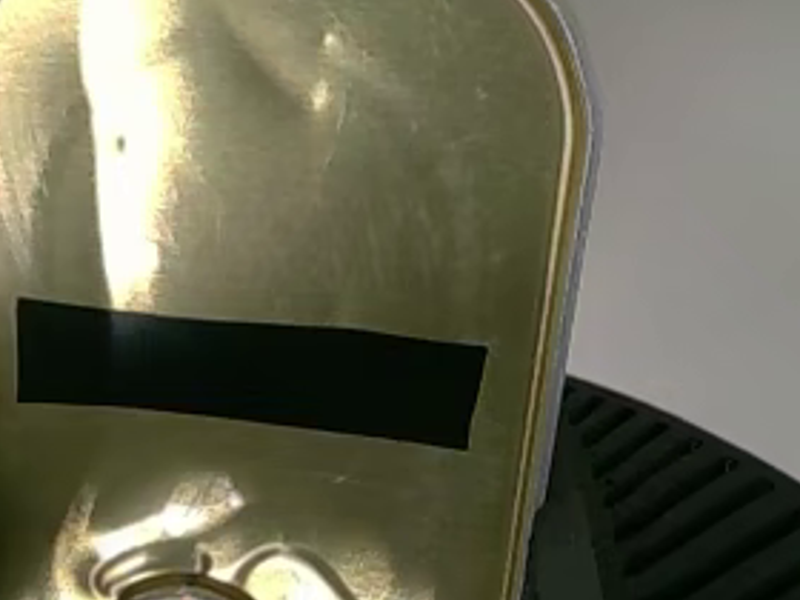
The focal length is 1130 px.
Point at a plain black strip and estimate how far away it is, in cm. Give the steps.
Position in the image: (252, 375)
Opposite edges: (19, 347), (479, 397)
Size in pixels = sqrt((479 - 19)^2 + (397 - 347)^2) = 463 px
Physical size ≈ 4.0 cm
Distance = focal length * physical size / size in pixels = 1130 * 4.0 / 463 = 9.8 cm
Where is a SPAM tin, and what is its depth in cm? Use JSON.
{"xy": [261, 167], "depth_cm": 9.4}
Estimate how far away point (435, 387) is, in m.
0.096
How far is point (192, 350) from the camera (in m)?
0.097
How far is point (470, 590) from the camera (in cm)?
9.9
